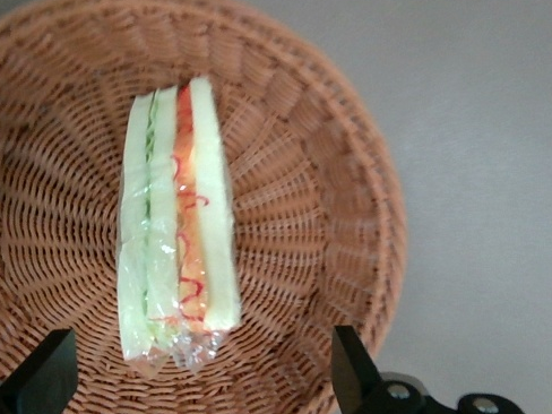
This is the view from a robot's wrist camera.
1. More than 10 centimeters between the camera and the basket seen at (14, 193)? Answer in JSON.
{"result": true}
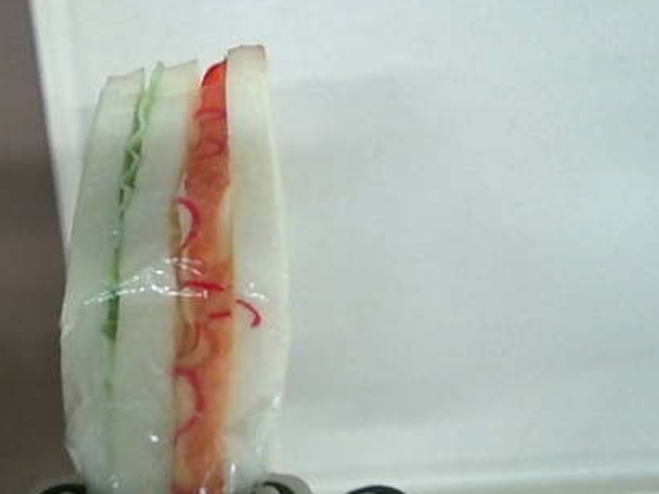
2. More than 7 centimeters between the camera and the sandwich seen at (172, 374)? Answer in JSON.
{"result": true}
